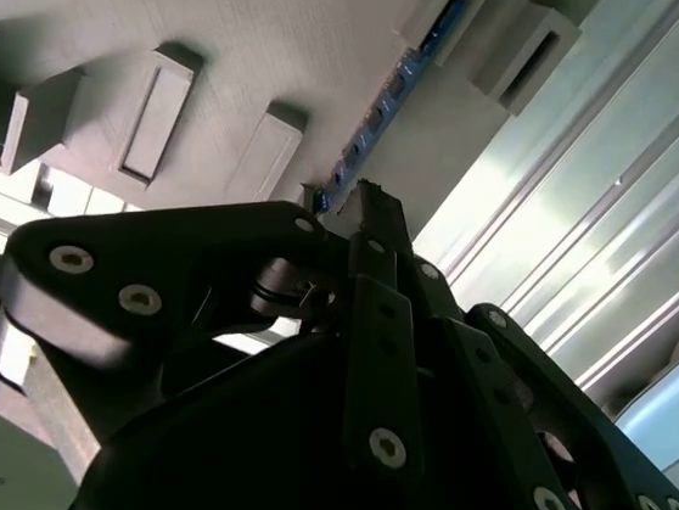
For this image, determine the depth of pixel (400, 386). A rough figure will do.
Roughly 0.08 metres.
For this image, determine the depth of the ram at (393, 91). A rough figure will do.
Roughly 0.18 metres.
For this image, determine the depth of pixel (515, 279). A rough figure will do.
Roughly 0.25 metres.
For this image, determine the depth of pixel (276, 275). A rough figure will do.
Roughly 0.11 metres.
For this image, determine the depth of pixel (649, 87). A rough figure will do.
Roughly 0.20 metres.
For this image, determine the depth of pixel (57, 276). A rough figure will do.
Roughly 0.07 metres.
